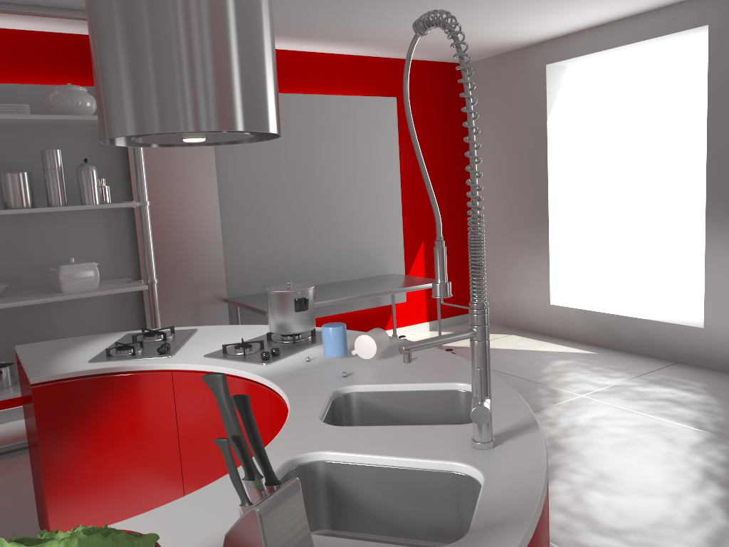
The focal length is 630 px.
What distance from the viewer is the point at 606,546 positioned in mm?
2467

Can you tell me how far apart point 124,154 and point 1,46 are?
1006 millimetres

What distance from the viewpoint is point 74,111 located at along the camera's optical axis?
12.2ft

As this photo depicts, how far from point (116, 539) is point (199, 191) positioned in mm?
3996

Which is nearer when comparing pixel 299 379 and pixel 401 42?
pixel 299 379

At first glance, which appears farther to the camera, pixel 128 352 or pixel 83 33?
pixel 83 33

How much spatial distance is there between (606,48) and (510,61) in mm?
1021

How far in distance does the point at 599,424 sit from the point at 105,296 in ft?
10.7

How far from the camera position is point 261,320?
4944mm

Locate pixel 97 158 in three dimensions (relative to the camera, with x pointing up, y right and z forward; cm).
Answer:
(76, -178, 420)

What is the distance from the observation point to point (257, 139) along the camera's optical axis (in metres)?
2.58

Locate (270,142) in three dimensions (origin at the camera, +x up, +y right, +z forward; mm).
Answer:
(1012, -727, 4863)

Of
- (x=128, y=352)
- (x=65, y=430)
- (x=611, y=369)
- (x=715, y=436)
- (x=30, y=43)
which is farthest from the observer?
(x=611, y=369)

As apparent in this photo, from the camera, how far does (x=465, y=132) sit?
6319 millimetres

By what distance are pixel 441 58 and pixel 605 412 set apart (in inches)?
142

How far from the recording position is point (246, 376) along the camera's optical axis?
2015 millimetres

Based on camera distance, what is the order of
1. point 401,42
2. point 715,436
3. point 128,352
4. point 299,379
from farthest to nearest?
point 401,42 → point 715,436 → point 128,352 → point 299,379

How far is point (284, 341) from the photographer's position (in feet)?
7.72

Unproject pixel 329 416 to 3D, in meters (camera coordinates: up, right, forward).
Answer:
(-0.38, -0.09, 1.70)

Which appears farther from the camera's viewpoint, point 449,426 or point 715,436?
point 715,436

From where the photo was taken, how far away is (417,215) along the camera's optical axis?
6.07 metres

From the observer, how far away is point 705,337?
456 cm

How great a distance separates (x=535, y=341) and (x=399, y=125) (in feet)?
7.64
